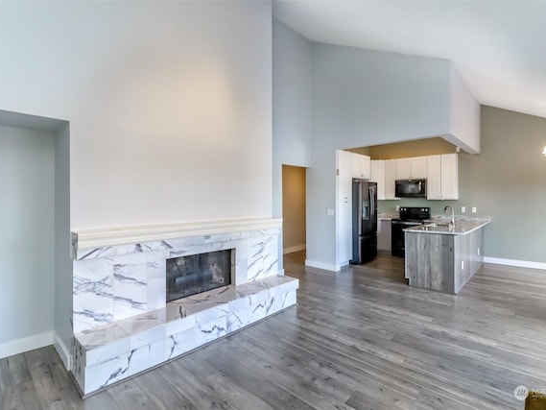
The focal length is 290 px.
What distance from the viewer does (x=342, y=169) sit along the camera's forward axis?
595cm

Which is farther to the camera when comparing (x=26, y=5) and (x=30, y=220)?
(x=30, y=220)

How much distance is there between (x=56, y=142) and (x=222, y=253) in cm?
213

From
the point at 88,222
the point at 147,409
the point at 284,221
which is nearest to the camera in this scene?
the point at 147,409

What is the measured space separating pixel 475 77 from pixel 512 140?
2339mm

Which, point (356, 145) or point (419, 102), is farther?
point (356, 145)

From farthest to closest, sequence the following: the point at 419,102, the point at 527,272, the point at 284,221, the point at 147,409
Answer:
the point at 284,221, the point at 527,272, the point at 419,102, the point at 147,409

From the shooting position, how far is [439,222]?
20.4ft

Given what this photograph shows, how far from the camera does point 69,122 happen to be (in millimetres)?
2537

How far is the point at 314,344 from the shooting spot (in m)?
2.95

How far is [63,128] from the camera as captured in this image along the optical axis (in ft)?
8.79

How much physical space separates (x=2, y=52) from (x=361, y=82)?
4962 mm

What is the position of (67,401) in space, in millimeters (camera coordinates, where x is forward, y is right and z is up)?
(2190, -1507, -1444)

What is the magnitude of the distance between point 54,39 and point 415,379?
13.2ft

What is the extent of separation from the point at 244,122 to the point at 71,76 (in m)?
1.98

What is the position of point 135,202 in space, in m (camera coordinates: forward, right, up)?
(2.95, -1.36, 0.03)

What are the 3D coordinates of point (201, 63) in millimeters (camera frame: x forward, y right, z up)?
(3492, -848, 1670)

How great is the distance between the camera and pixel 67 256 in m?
2.67

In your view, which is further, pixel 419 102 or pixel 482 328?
pixel 419 102

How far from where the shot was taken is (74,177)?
256cm

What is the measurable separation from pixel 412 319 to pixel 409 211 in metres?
4.30

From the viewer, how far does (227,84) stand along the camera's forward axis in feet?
12.5

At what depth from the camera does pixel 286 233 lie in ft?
25.5
